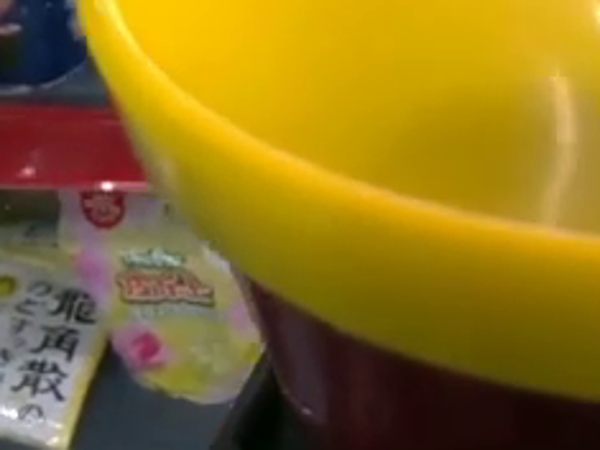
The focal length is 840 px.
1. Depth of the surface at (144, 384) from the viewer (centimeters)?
About 78.4 centimeters from the camera.
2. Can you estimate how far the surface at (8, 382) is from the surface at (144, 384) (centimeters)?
~10.9 centimeters
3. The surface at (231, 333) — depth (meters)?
I'd estimate 0.708 meters.
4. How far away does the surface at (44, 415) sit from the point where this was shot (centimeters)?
Close to 75.8 centimeters.
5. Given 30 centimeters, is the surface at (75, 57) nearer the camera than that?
No.
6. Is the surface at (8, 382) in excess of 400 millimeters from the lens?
Yes.
